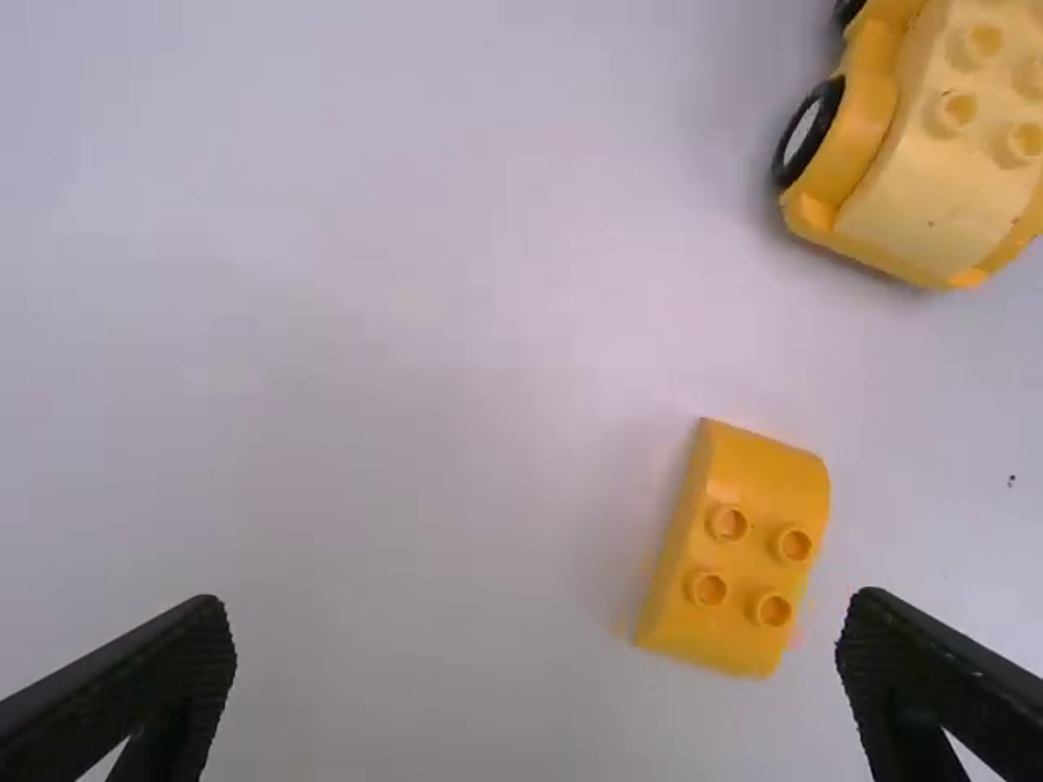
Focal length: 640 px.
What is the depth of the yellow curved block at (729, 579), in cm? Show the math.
True size ≈ 5.8 cm
Edge pixels: (704, 663), (773, 440)
Size in pixels = √((773 - 704)² + (663 - 440)²) = 233 px
Depth = focal length × true size / size in pixels = 640 × 5.8 / 233 = 15.9 cm
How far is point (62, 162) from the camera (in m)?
0.167
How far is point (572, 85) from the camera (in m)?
0.173
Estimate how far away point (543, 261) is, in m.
0.171
